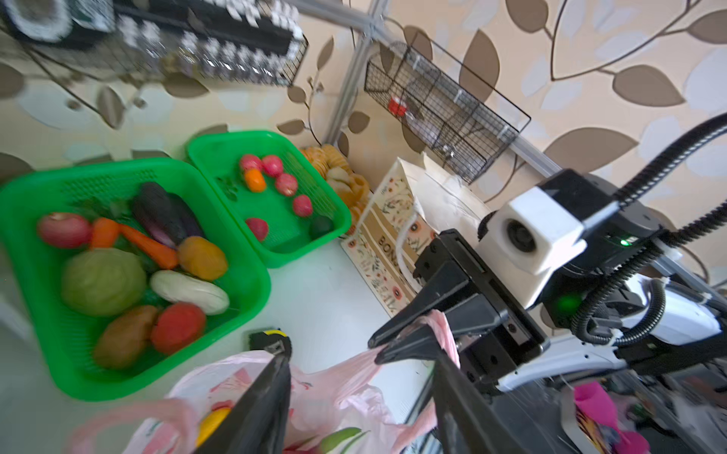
(1) The spot at (x=397, y=400) is how far from the camera? Spell it out.
Solution: twenty-one inches
(2) The spot at (x=285, y=215) is how far from the camera? Spell it out.
Solution: twenty-seven inches
(3) The spot at (x=532, y=122) is how far from the camera? Spell it out.
Solution: twenty-three inches
